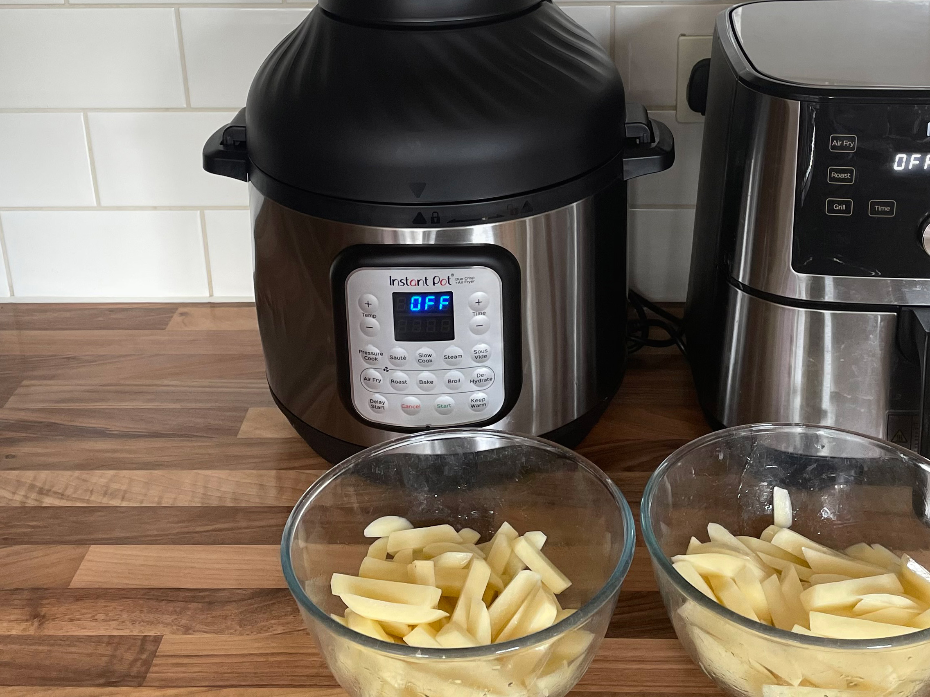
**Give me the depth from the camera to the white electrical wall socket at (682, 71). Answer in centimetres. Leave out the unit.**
154.5

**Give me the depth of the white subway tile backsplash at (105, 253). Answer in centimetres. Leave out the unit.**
162.6

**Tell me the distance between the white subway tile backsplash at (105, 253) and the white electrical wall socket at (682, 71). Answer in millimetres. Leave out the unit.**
620

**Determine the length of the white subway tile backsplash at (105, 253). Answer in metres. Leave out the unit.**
0.198

